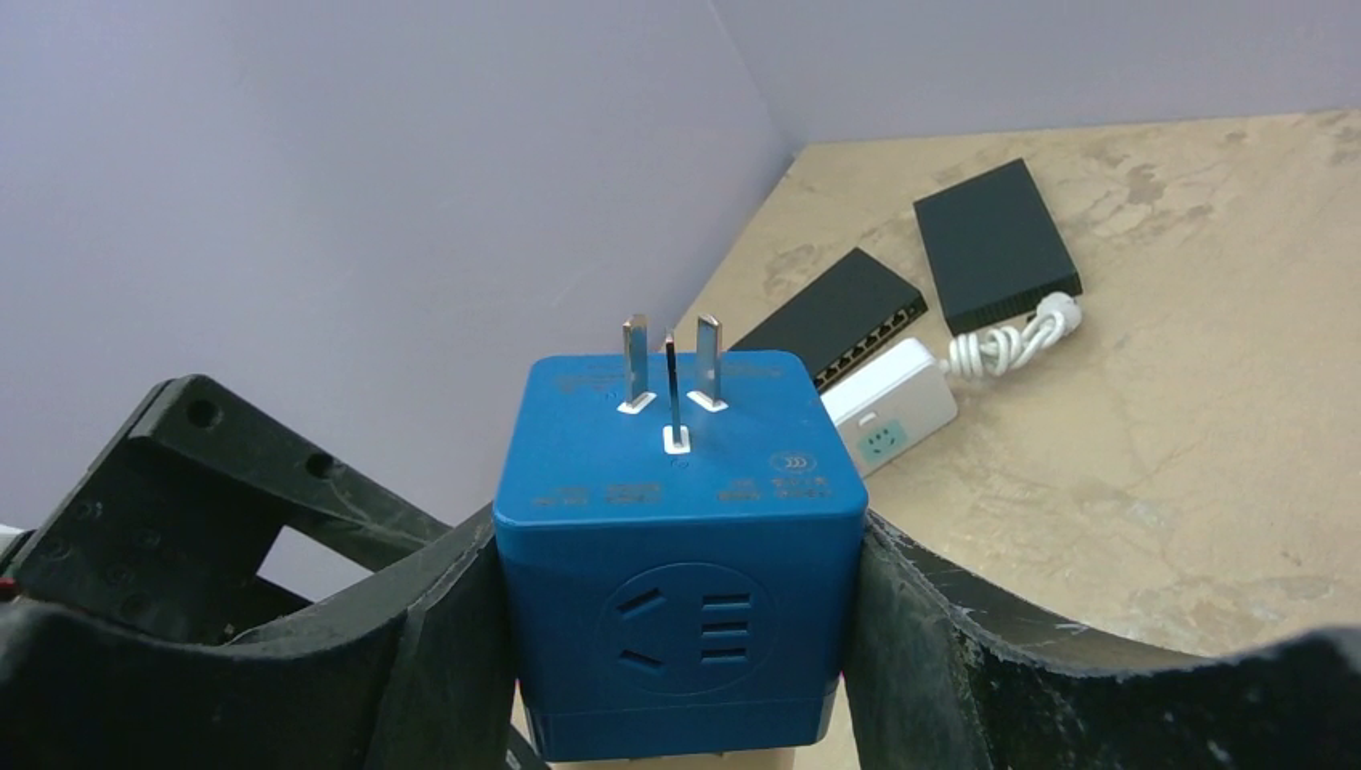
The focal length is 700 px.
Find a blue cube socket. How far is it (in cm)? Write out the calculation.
Position in the image: (682, 554)
Endpoints: (501, 560), (858, 550)
Span in the image = √((858 - 501)² + (560 - 550)²) = 357 px
Physical span ≈ 5.6 cm
Depth = focal length × physical span / span in the image = 700 × 5.6 / 357 = 11.0 cm
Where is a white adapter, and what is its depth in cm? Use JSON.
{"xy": [891, 405], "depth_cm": 48.6}
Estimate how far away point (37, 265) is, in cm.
45.0
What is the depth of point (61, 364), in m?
0.468
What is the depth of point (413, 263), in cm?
60.8
